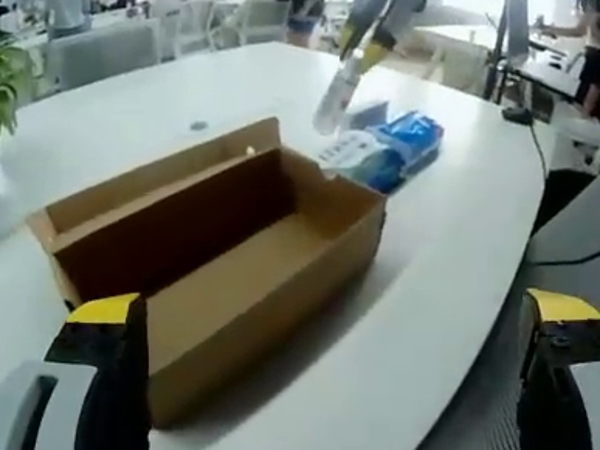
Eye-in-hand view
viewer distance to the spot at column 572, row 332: 6.7 cm
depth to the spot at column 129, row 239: 28.9 cm
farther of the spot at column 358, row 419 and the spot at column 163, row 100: the spot at column 163, row 100
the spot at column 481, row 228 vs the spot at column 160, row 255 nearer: the spot at column 160, row 255
